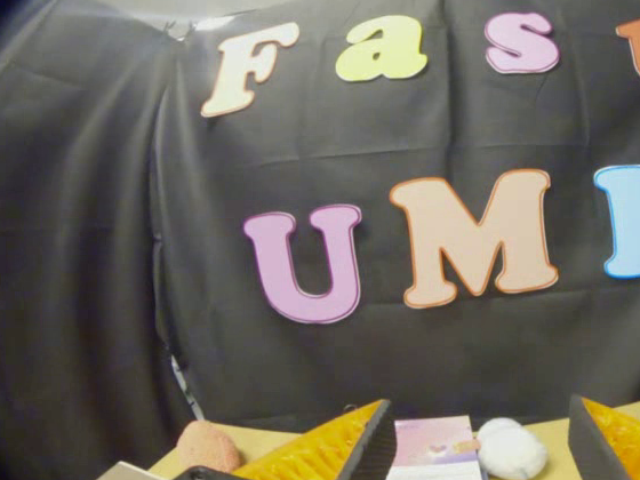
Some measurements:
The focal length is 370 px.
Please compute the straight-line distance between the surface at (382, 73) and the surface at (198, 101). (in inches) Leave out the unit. 21.6
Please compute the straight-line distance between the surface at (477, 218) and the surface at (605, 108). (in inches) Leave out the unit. 16.8
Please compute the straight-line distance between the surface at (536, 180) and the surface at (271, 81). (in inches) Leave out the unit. 28.5
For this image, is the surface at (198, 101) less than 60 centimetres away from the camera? No.
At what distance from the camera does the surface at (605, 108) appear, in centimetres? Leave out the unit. 60.6
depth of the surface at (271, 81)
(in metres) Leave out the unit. 0.915
